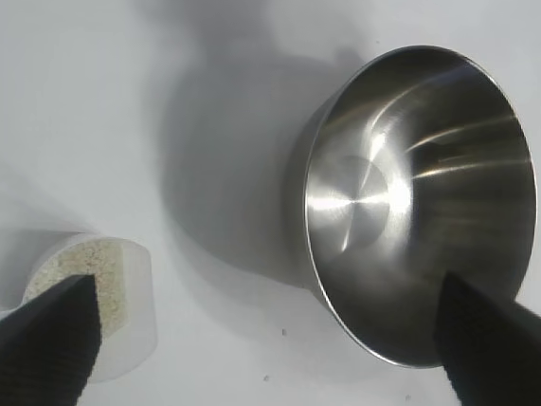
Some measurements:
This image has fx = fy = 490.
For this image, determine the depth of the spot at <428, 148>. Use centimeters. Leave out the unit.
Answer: 38.3
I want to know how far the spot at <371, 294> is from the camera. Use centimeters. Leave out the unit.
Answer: 37.2
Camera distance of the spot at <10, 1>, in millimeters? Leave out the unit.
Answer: 300
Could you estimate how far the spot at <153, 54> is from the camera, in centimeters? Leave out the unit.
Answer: 34.2
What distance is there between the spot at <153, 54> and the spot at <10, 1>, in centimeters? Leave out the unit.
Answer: 9.0
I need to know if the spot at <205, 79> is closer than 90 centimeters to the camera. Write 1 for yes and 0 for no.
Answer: 1
